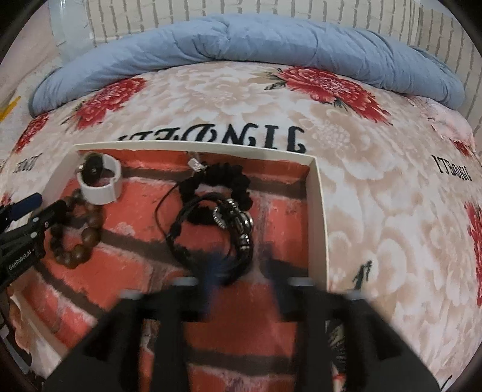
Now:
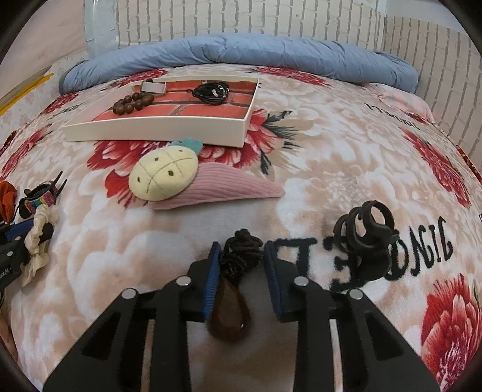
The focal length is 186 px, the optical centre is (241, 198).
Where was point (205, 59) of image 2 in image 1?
[199, 57]
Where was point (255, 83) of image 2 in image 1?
[305, 167]
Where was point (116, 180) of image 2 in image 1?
out of view
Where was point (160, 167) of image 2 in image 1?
out of view
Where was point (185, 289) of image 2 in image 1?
on the gripper
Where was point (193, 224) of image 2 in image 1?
out of view
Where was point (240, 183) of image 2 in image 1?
out of view
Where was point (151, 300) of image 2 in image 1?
on the gripper
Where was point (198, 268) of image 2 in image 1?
on the gripper
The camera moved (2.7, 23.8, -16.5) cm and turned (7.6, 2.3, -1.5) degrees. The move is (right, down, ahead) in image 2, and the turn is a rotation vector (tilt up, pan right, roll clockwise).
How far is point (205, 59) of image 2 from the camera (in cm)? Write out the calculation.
In image 1: (199, 57)
Lens distortion: too large to triangulate
Depth: about 61.1 cm
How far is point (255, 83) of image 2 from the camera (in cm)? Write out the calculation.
In image 1: (305, 167)
Lens distortion: too large to triangulate
Depth: about 34.1 cm
